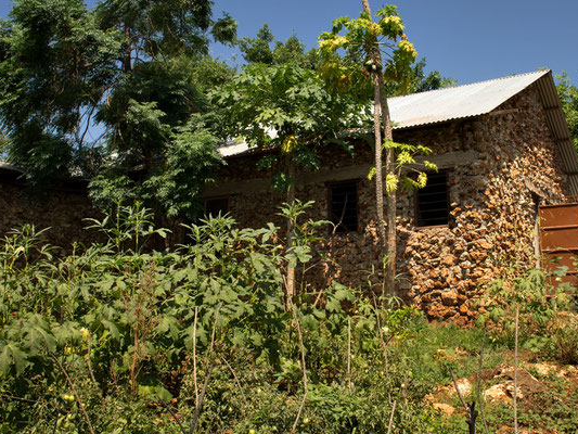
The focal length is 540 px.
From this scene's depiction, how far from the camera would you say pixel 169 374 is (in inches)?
170

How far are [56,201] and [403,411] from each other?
11.8 m

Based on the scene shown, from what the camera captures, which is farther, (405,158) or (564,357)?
(405,158)

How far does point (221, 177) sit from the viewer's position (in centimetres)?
1244

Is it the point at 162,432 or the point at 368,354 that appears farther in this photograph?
the point at 368,354

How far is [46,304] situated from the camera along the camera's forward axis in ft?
13.0

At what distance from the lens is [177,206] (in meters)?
10.8

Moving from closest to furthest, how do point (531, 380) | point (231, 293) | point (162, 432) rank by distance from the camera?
point (162, 432), point (231, 293), point (531, 380)

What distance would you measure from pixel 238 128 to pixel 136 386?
7614 mm

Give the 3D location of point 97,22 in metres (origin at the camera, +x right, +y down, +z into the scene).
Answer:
(-4.68, -4.75, 13.23)

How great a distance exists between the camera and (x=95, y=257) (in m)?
4.33

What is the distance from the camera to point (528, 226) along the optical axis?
10887 millimetres

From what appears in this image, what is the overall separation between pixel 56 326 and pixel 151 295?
2.09 ft

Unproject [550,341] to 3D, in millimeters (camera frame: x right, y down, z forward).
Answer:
(2954, 1404, 5997)

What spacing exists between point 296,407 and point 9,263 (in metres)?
2.61

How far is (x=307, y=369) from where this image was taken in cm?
412

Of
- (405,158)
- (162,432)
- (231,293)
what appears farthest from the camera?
(405,158)

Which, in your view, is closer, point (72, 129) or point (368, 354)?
point (368, 354)

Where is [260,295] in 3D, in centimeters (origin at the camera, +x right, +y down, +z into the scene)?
(-21, 58, 397)

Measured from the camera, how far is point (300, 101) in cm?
983

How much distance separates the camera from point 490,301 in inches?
327

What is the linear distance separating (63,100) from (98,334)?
10118 mm

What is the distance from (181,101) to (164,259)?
9164mm
